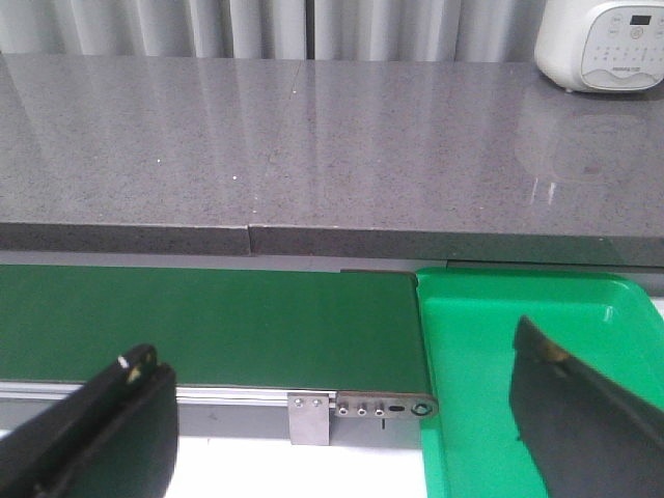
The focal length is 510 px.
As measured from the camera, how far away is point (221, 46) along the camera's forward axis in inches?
43.22

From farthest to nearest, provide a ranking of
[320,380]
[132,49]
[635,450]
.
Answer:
[132,49] > [320,380] > [635,450]

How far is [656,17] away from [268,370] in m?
0.776

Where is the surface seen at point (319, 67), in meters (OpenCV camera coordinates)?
(-0.019, -0.340, 1.030)

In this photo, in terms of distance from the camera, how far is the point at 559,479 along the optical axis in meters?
0.095

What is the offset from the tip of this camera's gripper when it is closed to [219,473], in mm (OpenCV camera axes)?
(-94, 164, 311)

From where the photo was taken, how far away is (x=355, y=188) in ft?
2.061

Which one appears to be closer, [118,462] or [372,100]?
[118,462]

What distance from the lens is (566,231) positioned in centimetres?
54.9

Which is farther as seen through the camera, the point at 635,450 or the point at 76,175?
the point at 76,175

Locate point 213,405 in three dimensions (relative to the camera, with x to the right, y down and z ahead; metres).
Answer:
(-0.096, 0.139, 0.425)

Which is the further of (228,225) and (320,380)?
(228,225)

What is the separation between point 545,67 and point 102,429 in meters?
0.983

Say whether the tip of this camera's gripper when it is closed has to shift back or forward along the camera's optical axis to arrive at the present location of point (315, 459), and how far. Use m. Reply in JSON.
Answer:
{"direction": "forward", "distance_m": 0.321}

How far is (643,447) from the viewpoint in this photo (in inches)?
2.77

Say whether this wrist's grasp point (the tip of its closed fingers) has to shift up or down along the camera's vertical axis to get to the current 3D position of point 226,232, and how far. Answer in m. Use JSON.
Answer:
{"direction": "up", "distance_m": 0.036}

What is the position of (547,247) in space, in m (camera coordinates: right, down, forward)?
(0.236, 0.011, 0.555)

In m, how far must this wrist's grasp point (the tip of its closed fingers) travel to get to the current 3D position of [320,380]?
0.314

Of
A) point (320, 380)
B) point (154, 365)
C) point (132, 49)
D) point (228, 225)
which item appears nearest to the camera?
point (154, 365)

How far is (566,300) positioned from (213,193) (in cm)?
43.1

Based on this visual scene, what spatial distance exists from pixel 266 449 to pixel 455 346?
224 mm

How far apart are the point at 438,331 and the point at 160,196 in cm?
35.7

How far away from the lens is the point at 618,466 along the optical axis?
0.247 feet

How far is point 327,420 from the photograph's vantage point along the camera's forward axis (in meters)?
0.425

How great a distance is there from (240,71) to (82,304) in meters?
0.655

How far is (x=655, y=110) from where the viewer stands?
2.734ft

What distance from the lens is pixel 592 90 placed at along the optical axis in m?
0.861
